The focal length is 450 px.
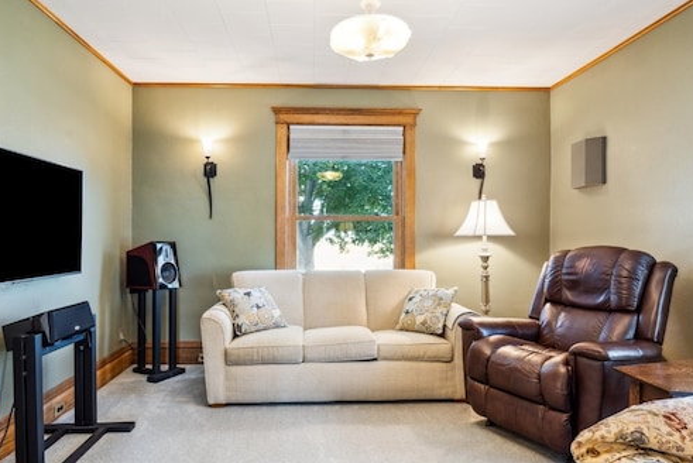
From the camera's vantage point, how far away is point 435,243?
4.31 metres

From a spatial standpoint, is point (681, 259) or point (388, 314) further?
point (388, 314)

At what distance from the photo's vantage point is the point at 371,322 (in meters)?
3.82

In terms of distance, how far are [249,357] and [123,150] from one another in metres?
2.21

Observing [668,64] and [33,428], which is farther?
[668,64]

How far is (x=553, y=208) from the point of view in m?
4.37

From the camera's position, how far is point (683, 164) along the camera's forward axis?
288 cm

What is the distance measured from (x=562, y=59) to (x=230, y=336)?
131 inches

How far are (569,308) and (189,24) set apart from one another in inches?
122

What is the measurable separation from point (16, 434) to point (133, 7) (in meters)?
2.42

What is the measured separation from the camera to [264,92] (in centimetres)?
418

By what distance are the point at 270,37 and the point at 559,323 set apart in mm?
2736

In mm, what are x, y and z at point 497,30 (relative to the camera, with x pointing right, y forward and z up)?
(1005, 3141, 1345)

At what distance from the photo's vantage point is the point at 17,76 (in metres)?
2.48

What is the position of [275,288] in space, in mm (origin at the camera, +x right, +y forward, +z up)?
(-601, 3802, -485)

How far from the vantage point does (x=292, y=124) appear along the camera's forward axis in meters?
4.22

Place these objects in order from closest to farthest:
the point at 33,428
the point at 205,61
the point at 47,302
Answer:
the point at 33,428 < the point at 47,302 < the point at 205,61

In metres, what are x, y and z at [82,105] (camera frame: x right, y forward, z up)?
(-1.89, 3.19, 0.90)

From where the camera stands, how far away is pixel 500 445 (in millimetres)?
2560

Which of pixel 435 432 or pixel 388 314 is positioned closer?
pixel 435 432

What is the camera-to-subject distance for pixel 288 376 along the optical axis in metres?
3.12

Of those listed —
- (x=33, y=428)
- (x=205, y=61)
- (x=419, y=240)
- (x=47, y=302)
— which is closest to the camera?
(x=33, y=428)

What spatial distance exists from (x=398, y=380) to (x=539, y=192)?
237 cm
